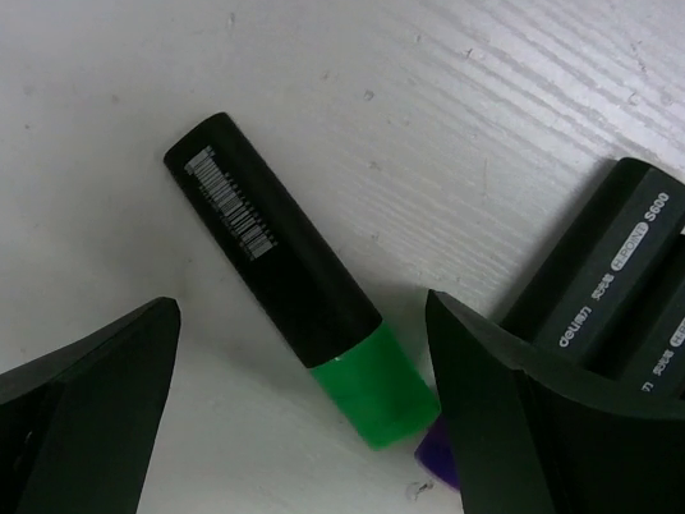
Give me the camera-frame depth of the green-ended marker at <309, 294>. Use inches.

5.3 inches

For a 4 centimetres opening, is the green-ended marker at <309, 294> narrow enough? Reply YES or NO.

YES

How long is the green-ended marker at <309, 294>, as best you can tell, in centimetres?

10.2 centimetres

